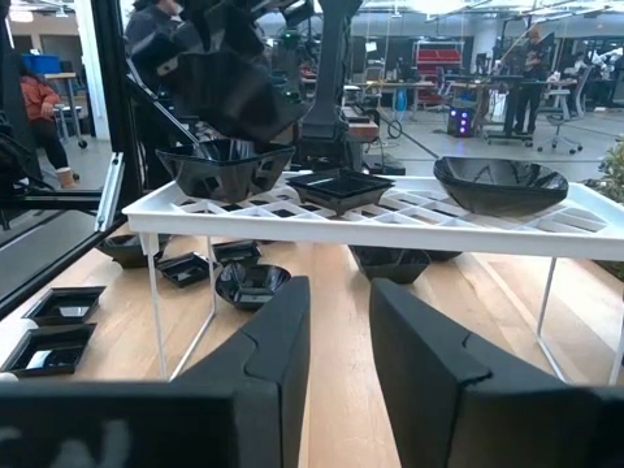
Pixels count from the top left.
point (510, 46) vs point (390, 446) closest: point (390, 446)
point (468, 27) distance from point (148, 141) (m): 3.921
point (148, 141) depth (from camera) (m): 0.740
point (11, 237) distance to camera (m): 2.331
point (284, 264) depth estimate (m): 0.558
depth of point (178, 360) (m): 0.371
